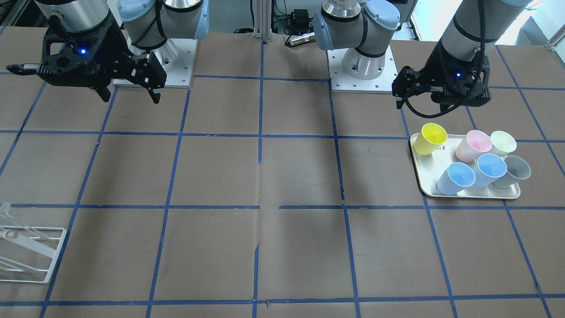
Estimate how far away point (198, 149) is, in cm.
93.5
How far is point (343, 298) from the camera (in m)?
0.745
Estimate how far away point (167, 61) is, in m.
1.052
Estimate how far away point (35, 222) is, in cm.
79.9
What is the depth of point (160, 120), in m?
0.983
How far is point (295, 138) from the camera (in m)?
0.970
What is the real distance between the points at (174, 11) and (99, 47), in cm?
54.0
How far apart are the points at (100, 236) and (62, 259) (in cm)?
9.2
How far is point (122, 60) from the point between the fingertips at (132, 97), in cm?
10.6
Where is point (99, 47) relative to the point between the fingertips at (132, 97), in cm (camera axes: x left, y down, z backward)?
-2.4, -4.1, 14.0
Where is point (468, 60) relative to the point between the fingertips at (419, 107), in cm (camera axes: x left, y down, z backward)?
0.1, -4.3, 17.0
